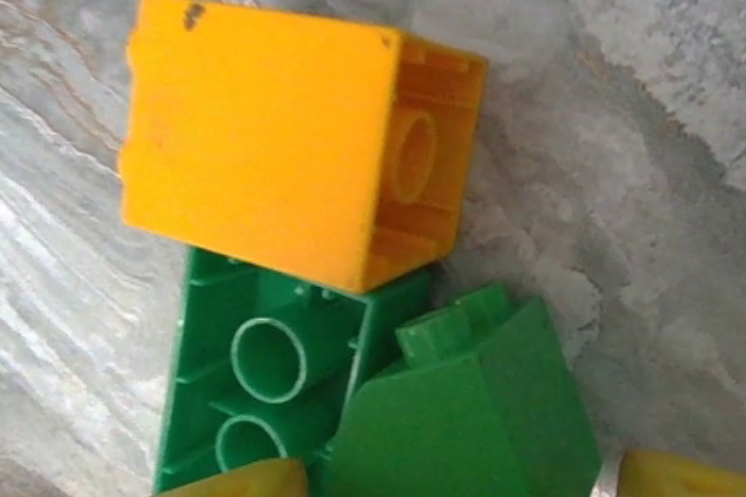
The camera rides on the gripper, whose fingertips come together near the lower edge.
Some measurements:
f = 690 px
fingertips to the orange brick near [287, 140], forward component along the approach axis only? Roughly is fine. 1 cm more.
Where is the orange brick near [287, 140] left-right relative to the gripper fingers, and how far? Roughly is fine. From here, 2 cm left.
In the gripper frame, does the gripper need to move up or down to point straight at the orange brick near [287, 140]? The gripper should go up.
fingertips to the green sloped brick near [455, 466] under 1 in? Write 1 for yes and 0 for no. 1
